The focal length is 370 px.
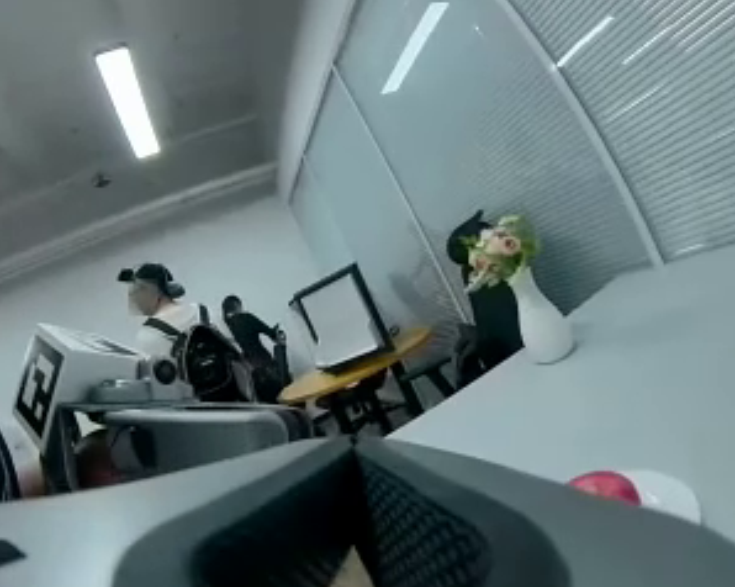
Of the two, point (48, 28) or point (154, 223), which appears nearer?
point (48, 28)

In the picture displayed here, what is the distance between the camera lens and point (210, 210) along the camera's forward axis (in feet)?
13.579

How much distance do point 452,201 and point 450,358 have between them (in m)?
0.736

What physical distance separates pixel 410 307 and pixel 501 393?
1.781m

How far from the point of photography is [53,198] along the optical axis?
349.3 centimetres

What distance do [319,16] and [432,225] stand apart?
4.823 feet

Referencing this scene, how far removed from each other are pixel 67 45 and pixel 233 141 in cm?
214.6

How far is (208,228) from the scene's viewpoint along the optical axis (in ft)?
13.421

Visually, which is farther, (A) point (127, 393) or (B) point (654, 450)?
(B) point (654, 450)

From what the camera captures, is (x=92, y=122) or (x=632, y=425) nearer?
(x=632, y=425)

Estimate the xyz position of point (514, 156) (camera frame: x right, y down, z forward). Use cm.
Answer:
(54.5, -50.0, 126.7)

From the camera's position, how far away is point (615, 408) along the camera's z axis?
46.6 centimetres

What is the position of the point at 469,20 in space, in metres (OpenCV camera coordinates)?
(0.377, -0.987, 1.129)

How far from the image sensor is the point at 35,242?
3.587 m

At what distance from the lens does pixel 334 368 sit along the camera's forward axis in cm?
200.8

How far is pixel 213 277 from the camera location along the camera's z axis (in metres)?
3.986

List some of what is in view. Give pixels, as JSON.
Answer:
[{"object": "apple", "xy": [603, 487]}]

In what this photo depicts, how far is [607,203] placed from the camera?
3.348 feet
